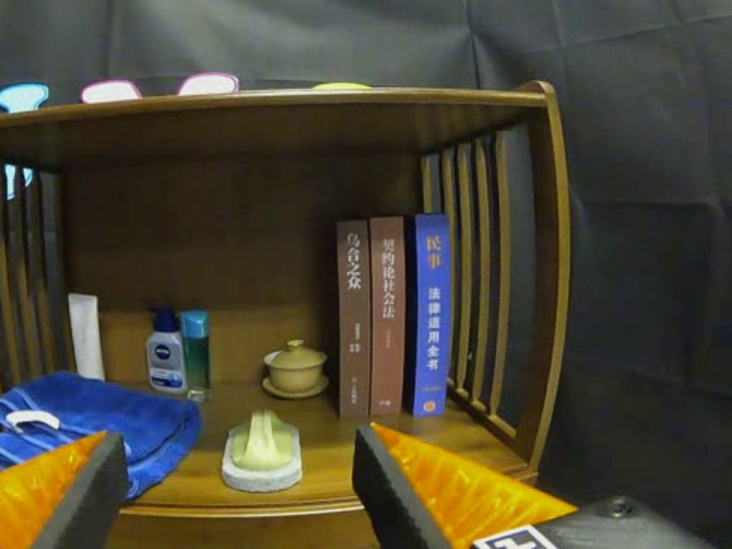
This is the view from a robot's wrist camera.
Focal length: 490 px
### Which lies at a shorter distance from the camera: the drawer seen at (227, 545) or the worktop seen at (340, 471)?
The drawer.

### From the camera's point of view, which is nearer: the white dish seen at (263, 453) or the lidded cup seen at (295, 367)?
The white dish.

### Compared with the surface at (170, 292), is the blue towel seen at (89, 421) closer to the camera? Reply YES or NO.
YES.

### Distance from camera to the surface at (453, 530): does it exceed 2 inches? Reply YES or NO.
YES.

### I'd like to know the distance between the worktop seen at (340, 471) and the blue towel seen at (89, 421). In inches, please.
Approx. 9.7 inches.

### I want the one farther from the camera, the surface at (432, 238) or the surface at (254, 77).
The surface at (254, 77).

